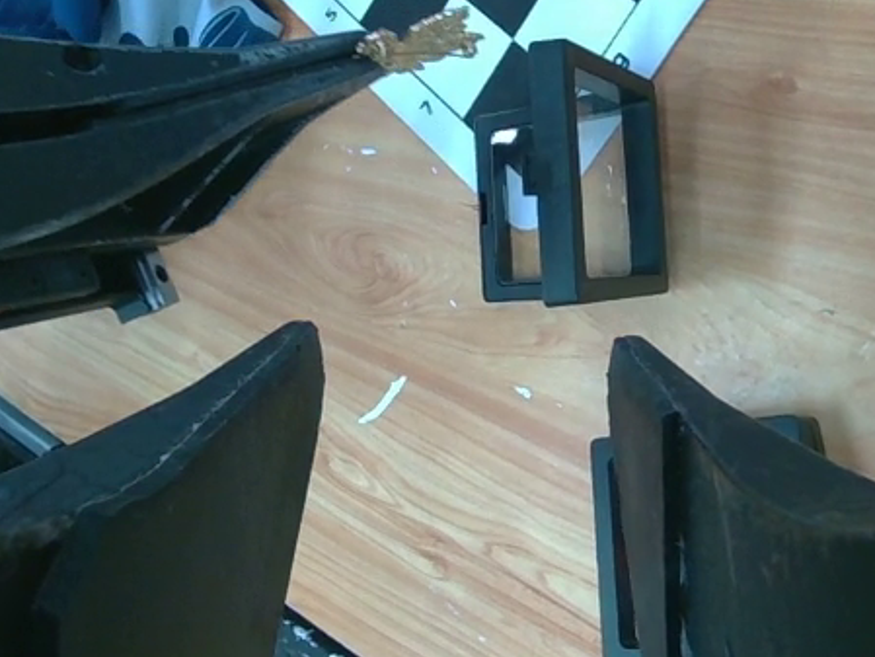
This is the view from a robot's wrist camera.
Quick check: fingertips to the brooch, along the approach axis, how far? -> 11.8 centimetres
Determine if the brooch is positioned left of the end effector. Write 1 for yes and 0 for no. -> 1
